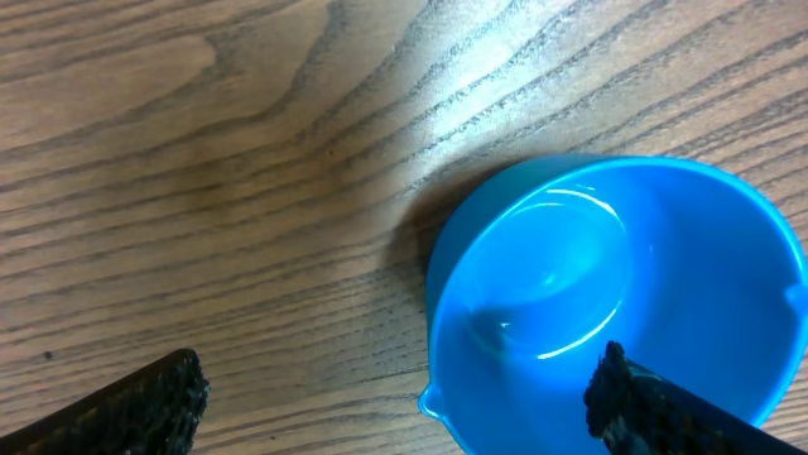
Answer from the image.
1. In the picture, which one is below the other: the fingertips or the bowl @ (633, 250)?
the fingertips
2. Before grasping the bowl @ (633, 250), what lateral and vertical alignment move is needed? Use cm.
right: 7.7 / up: 0.5
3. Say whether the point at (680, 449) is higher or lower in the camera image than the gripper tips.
lower
